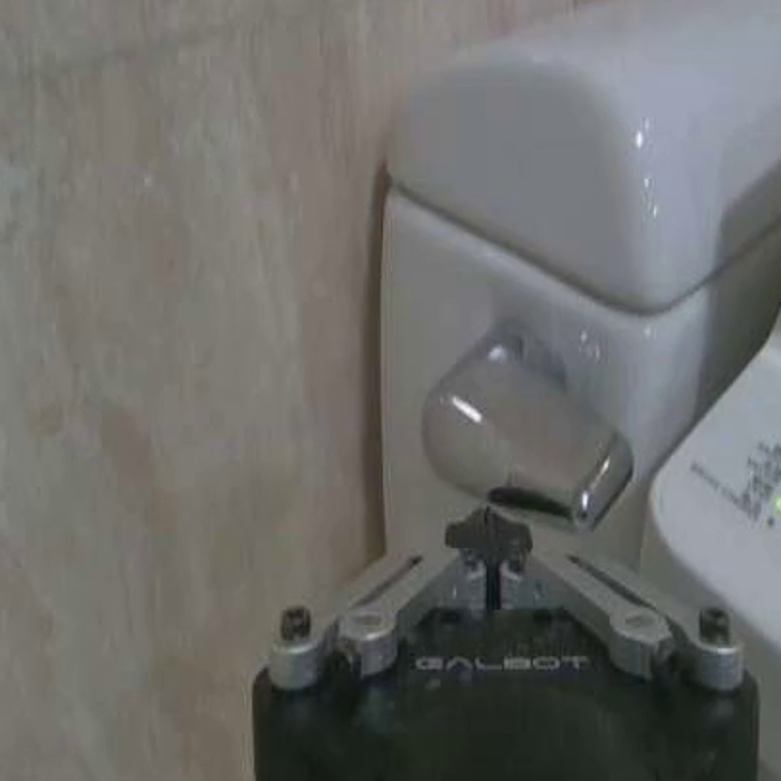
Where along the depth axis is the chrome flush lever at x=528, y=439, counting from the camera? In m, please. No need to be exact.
0.21
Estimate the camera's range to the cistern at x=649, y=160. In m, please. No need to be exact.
0.21
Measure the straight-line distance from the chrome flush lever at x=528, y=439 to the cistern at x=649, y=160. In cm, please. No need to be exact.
8
